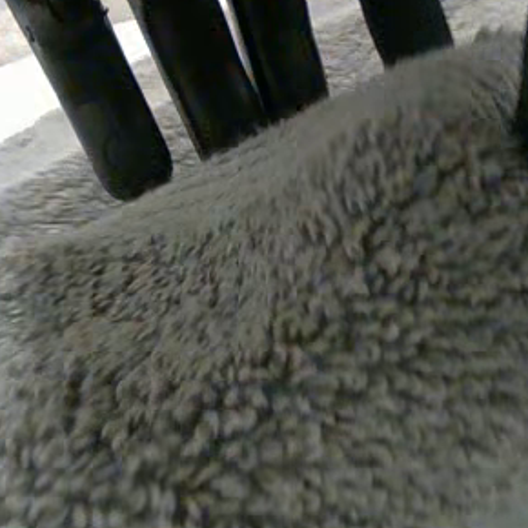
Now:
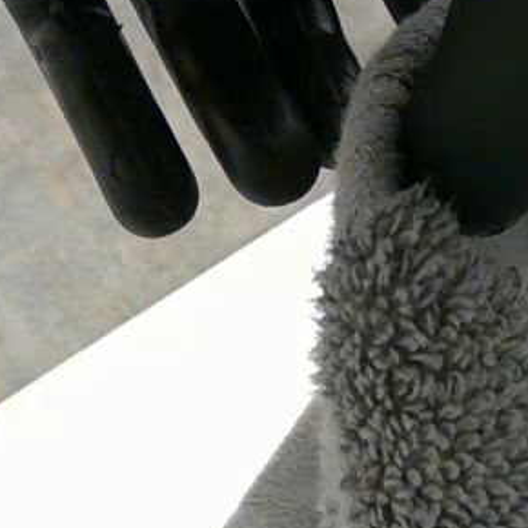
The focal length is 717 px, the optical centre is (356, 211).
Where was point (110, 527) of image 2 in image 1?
out of view
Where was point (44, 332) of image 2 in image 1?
out of view
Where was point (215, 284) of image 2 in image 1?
out of view
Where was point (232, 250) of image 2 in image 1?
out of view
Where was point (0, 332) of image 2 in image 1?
out of view
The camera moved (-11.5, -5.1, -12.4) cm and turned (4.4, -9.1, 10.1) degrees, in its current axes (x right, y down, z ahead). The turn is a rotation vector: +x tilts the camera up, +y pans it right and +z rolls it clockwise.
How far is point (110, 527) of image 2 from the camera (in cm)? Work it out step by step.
Same point in image 1: out of view, so can't triangulate
Depth ~ 42.3 cm
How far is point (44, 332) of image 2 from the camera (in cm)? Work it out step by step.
Same point in image 1: out of view, so can't triangulate
Depth ~ 72.9 cm
